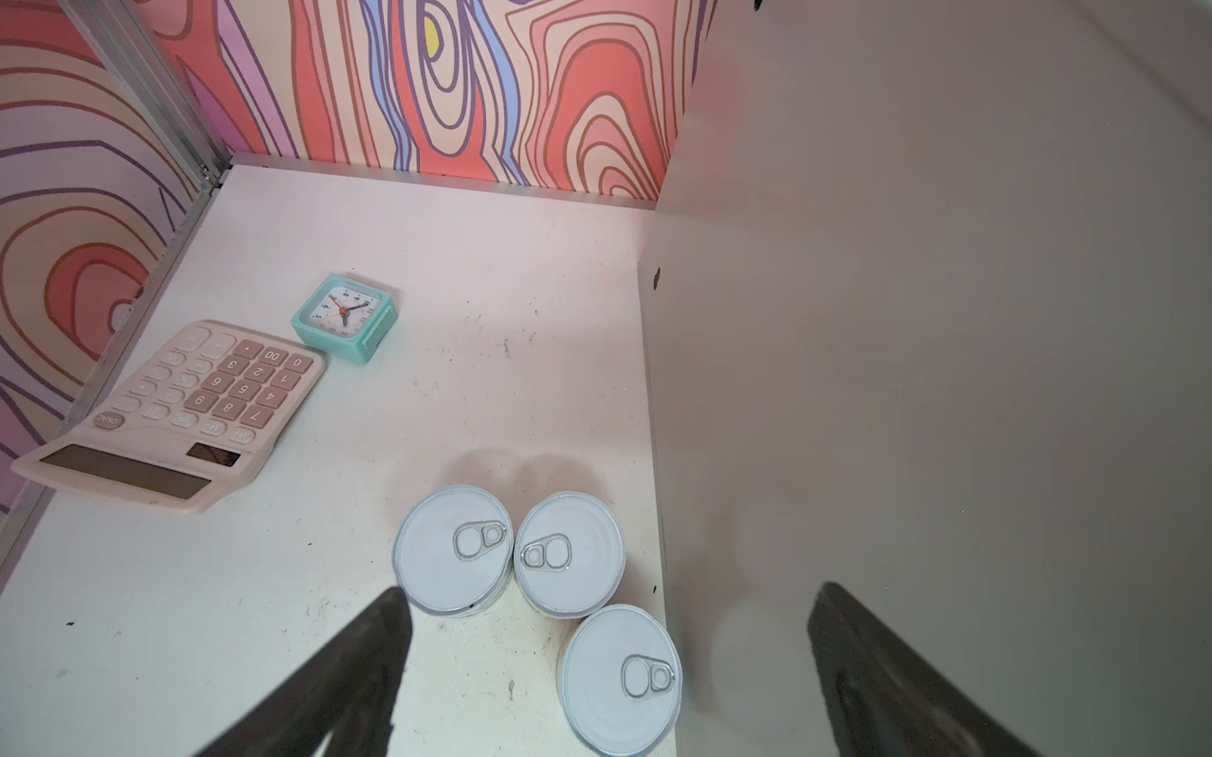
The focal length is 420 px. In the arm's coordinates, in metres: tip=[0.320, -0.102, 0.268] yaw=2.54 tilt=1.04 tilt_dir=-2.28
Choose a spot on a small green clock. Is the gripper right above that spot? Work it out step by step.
Small green clock: pixel (343, 322)
Where the gripper would land: (540, 645)
Gap right in the picture ≈ -0.192 m
Gap up in the picture ≈ 0.228 m
Picture right, in the arm's axes = (cos(yaw), sin(yaw)) = (cos(2.54), sin(2.54)) = (-0.824, 0.566)
Picture up, in the arm's axes = (-sin(yaw), cos(yaw)) = (-0.566, -0.824)
Move = gap right * picture right + gap up * picture up = -0.192 * (-0.824, 0.566) + 0.228 * (-0.566, -0.824) = (0.029, -0.297) m
New position = tip + move = (0.320, -0.102) + (0.029, -0.297) = (0.349, -0.399) m
Distance to move = sqrt(0.029^2 + (-0.297)^2) = 0.298 m
Lined up (within 0.02 m)? 0.298 >= 0.02, so no
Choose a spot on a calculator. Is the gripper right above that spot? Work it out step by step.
Calculator: pixel (178, 437)
Where the gripper would land: (540, 645)
Gap right in the picture ≈ -0.272 m
Gap up in the picture ≈ 0.123 m
Picture right, in the arm's axes = (cos(yaw), sin(yaw)) = (cos(2.54), sin(2.54)) = (-0.824, 0.566)
Picture up, in the arm's axes = (-sin(yaw), cos(yaw)) = (-0.566, -0.824)
Move = gap right * picture right + gap up * picture up = -0.272 * (-0.824, 0.566) + 0.123 * (-0.566, -0.824) = (0.155, -0.255) m
New position = tip + move = (0.320, -0.102) + (0.155, -0.255) = (0.475, -0.357) m
Distance to move = sqrt(0.155^2 + (-0.255)^2) = 0.298 m
Lined up (within 0.02 m)? 0.298 >= 0.02, so no
